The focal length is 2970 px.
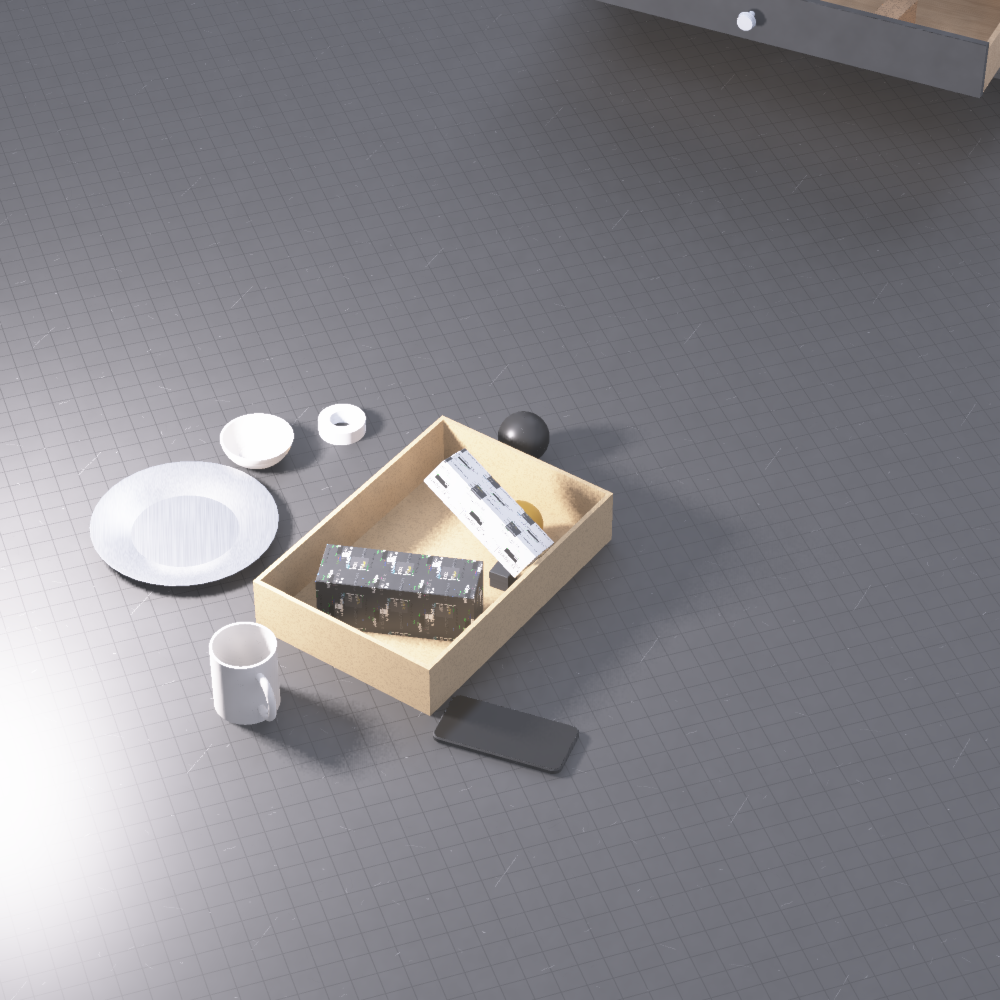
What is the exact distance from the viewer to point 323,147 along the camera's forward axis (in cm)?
433.9

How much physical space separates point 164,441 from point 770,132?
1.093 m

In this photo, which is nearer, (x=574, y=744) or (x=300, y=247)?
(x=574, y=744)

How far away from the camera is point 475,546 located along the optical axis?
144.75 inches

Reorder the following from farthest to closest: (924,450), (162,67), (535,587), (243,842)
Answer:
(162,67) > (924,450) > (535,587) > (243,842)

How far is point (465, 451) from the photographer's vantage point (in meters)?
3.617

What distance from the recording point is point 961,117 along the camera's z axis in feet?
14.429

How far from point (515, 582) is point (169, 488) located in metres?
0.506

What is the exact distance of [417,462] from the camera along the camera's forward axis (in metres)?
3.737

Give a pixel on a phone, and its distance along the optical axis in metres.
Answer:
(506,734), 3.424 metres

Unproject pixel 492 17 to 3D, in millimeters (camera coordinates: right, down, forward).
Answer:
(-12, -749, 4608)

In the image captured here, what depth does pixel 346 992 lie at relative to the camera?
314.8 centimetres

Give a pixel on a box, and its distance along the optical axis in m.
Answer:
(489, 512), 3.545 m

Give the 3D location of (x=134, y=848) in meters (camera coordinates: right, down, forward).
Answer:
(-0.407, 0.388, 3.302)

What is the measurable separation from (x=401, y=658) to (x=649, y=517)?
0.450 m

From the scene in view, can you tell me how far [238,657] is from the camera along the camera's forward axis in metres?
3.478

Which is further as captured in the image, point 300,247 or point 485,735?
point 300,247

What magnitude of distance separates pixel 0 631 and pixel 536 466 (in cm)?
68.8

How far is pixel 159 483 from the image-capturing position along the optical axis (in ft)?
12.316
